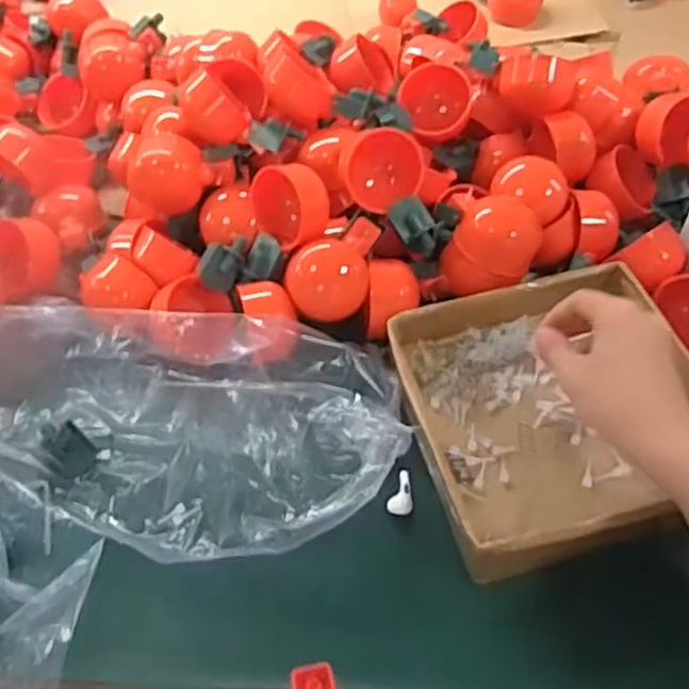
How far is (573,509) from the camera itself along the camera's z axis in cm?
48.9

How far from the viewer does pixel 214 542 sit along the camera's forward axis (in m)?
0.490

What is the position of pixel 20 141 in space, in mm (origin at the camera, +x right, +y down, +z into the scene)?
(-288, -182, 651)

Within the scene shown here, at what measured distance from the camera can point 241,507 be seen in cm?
49.2

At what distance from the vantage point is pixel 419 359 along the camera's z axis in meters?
0.568

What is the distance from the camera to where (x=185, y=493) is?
1.680 ft

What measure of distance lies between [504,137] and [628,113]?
10.7cm

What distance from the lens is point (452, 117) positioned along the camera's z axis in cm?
64.6

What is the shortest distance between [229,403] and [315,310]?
0.309ft

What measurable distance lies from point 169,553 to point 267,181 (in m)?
0.276

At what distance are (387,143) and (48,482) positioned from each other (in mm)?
354

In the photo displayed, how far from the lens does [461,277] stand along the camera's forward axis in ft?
1.909

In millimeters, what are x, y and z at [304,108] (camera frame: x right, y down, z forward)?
(-34, -196, 608)

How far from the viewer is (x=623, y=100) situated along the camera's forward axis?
0.672 meters

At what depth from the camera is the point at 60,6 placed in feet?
2.480

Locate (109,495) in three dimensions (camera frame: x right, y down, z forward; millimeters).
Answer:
(-165, 104, 524)

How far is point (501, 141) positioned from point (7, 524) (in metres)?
0.502
